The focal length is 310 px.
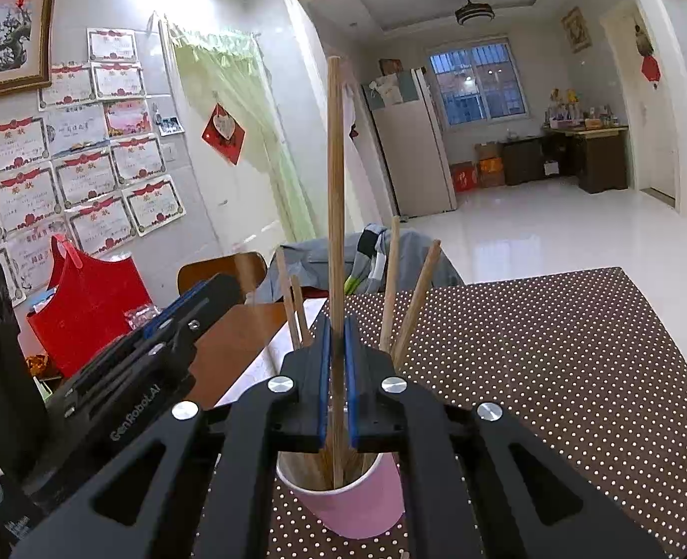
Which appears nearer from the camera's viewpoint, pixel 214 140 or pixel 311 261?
pixel 311 261

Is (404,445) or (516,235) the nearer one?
(404,445)

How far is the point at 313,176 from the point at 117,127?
1.507 metres

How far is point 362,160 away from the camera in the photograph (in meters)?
2.699

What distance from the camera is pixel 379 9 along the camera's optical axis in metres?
2.537

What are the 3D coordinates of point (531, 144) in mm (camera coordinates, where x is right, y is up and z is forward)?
(2553, 1741, 3315)

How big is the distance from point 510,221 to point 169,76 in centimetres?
291.9

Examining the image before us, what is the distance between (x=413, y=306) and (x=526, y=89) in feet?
15.400

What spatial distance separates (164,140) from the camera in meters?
1.136

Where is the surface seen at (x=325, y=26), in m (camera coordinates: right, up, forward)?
(-0.171, 2.535, 2.348)

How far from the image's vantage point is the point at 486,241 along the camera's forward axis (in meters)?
2.393

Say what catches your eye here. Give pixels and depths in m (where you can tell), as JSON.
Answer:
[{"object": "chopstick", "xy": [335, 189]}, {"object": "red bag", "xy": [87, 309], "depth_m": 0.636}, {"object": "brown dotted mat", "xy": [561, 364], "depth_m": 0.300}, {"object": "pink paper cup", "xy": [361, 504], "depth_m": 0.174}]

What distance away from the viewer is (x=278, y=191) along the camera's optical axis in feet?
7.155

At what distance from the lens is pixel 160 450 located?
2.32 inches

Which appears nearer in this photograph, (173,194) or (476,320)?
(476,320)

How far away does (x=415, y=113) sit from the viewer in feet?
9.978

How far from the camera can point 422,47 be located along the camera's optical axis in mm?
3354

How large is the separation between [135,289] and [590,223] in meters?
3.025
